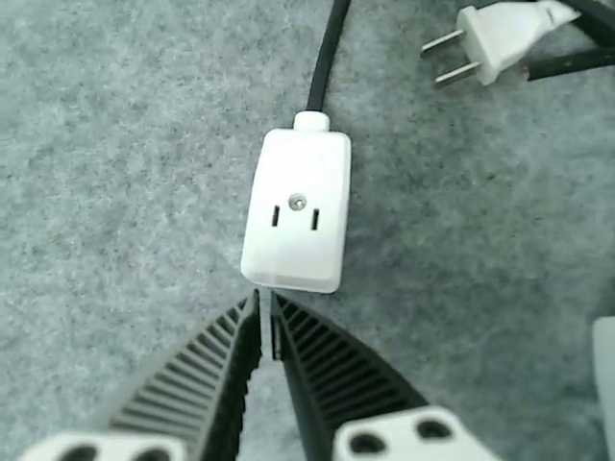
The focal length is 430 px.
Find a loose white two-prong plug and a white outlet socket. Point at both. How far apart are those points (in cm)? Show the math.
Loose white two-prong plug: at (490, 39), depth ≈ 13.5 cm
White outlet socket: at (296, 224), depth ≈ 12.8 cm
Difference across the image ≈ 8.3 cm
Depth difference = 13.5 - 12.8 = 0.7 cm
Total distance = sqrt(difference across the image^2 + depth difference^2) = sqrt(8.3^2 + 0.7^2) = 8.3 cm
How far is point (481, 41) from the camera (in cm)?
13.5
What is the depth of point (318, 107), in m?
0.146
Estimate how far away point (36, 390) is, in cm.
15.9
